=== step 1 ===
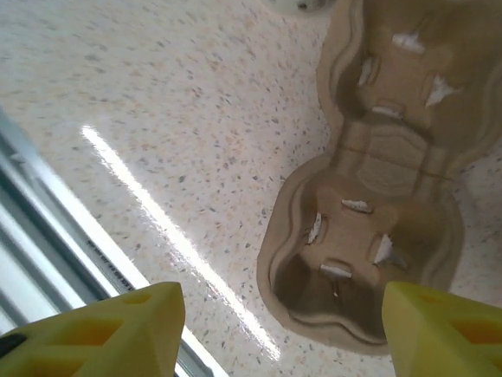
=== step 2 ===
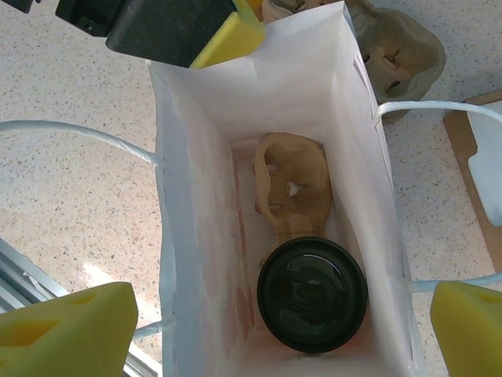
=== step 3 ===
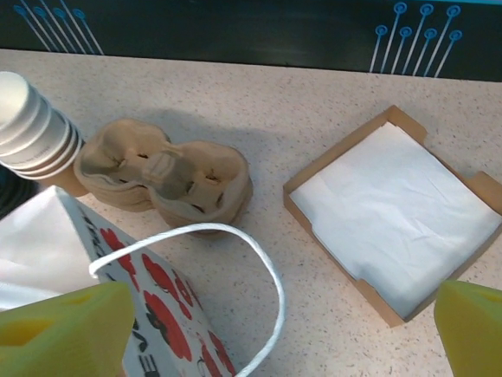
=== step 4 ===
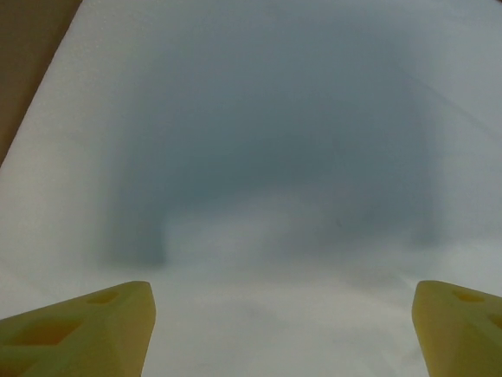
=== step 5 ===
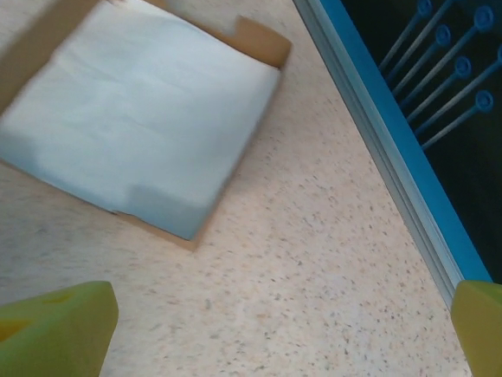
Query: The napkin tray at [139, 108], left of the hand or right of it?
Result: left
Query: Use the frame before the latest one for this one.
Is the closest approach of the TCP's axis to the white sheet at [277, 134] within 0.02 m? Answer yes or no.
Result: no
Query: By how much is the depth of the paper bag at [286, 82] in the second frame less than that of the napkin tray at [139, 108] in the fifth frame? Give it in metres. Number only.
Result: 0.074
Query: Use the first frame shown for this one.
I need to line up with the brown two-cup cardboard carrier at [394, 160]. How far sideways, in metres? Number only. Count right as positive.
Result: 0.060
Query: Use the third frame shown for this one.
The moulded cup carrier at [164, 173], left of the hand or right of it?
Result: left
